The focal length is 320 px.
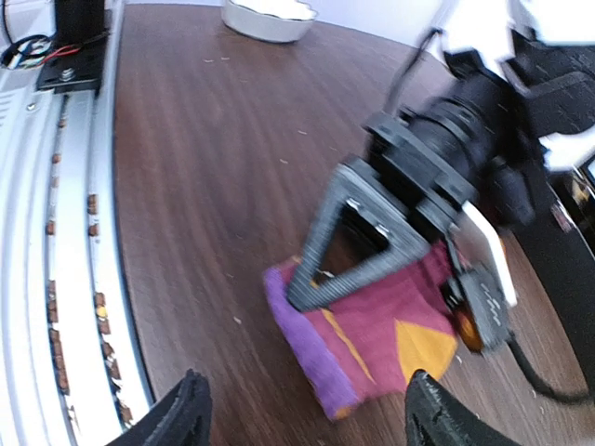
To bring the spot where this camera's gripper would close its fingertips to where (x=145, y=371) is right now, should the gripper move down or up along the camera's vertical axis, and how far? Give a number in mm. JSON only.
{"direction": "down", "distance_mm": 23}

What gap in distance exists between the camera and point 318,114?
0.32 metres

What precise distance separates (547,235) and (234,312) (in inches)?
13.64

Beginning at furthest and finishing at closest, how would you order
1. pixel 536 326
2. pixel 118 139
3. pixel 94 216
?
pixel 536 326 > pixel 118 139 > pixel 94 216

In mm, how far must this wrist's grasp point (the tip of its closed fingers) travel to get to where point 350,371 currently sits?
71

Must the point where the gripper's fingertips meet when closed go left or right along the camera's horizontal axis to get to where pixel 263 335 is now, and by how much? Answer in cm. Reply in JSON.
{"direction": "left", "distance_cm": 2.4}

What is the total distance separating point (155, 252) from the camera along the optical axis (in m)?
0.17

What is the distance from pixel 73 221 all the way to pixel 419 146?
0.672ft

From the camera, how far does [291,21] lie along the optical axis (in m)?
0.36

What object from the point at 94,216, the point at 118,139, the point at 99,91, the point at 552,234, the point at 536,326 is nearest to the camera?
the point at 94,216

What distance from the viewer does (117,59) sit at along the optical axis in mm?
267

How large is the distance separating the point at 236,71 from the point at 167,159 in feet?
0.51

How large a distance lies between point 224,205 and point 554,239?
352 mm

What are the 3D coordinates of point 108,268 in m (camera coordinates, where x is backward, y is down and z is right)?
(-0.158, 0.027, -0.112)

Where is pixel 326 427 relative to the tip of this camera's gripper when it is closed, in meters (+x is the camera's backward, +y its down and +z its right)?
(-0.058, 0.061, 0.012)

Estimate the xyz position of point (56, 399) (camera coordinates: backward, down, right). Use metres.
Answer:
(-0.106, 0.089, -0.123)

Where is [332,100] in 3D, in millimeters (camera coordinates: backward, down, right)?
(-342, -137, 35)

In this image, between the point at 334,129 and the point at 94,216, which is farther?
the point at 334,129

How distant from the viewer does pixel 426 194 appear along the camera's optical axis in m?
0.14

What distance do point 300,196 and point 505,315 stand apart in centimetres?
16.5

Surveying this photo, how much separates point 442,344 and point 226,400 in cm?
14.4

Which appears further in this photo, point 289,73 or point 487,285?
point 289,73

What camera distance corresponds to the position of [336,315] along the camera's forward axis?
18.3 cm

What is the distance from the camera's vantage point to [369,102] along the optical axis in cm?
37.3

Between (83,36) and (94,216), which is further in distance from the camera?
(83,36)

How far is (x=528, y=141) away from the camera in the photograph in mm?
175

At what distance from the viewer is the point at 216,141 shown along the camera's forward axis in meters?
0.24
